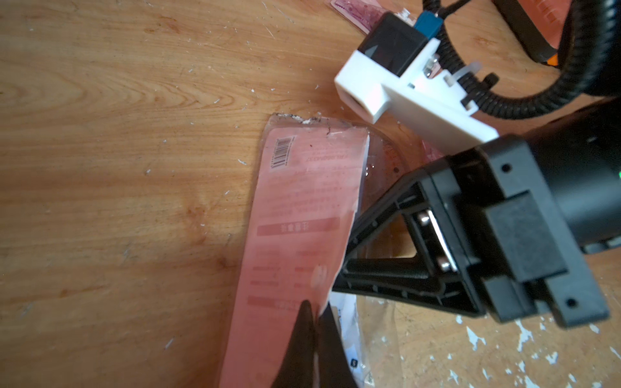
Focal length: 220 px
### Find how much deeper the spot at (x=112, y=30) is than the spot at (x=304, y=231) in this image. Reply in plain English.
Estimated 0.064 metres.

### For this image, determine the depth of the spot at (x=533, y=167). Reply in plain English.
Maybe 0.080 metres.

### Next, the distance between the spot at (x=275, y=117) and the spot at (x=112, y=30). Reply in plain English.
About 0.152 metres apart.

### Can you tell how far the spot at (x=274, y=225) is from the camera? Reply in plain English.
About 0.135 metres.

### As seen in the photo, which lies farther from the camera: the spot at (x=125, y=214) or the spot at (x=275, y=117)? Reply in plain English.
The spot at (x=275, y=117) is further away.

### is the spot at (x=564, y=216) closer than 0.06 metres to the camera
Nope

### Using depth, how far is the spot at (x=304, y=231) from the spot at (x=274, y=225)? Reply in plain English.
Somewhere around 0.026 metres.

